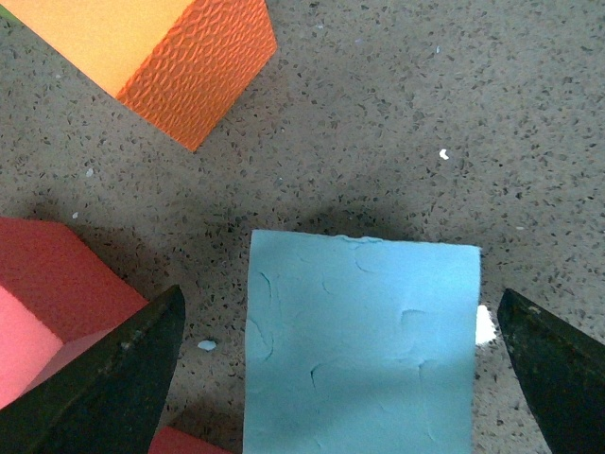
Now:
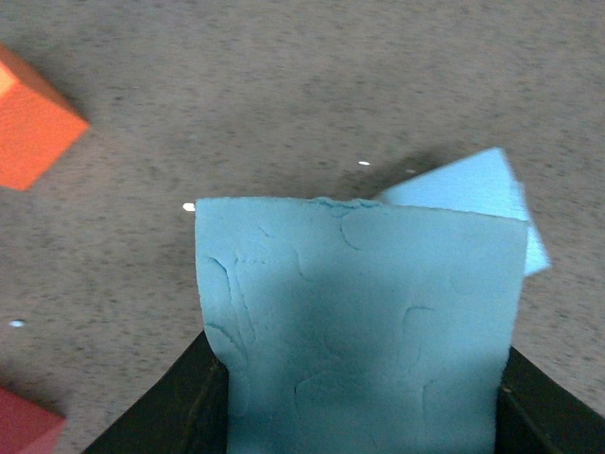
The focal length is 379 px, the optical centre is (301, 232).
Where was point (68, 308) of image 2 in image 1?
hidden
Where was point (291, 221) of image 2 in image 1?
moved
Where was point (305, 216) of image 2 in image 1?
moved
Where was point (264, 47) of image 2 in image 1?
out of view
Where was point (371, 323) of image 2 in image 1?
moved
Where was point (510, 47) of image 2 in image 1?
out of view
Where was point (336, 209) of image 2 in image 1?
moved
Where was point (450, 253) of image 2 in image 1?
moved
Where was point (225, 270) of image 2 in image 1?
moved
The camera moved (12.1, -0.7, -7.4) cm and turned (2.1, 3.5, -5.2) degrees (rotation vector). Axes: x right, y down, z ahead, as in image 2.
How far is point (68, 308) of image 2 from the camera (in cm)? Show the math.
In image 1: hidden, so can't triangulate
Depth ≈ 22.6 cm
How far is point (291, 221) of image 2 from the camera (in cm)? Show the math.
In image 1: it moved, so can't triangulate
Depth ≈ 6.8 cm
